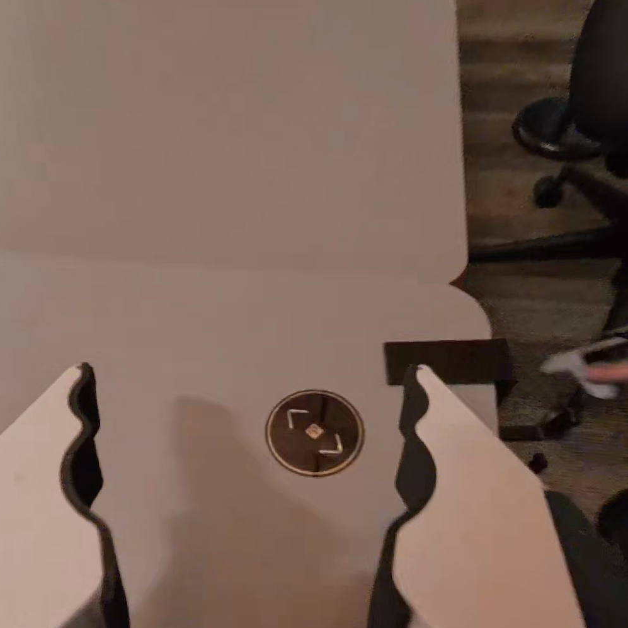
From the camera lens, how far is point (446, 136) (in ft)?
1.133

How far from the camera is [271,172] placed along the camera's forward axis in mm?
324

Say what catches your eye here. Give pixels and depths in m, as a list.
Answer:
- black round disc (314, 433): 0.179 m
- bare grey bench (106, 141): 0.344 m

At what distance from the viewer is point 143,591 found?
5.52 inches

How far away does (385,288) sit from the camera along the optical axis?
0.734ft

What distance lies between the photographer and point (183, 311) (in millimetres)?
215

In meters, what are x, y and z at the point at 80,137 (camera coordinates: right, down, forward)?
(-0.156, -0.111, 0.346)

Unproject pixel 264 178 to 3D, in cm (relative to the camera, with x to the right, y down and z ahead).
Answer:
(-3.3, -7.5, 32.0)

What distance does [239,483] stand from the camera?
0.543 feet

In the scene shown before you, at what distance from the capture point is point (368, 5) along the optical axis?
1.483ft

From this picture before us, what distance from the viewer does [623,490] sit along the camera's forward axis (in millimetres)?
921
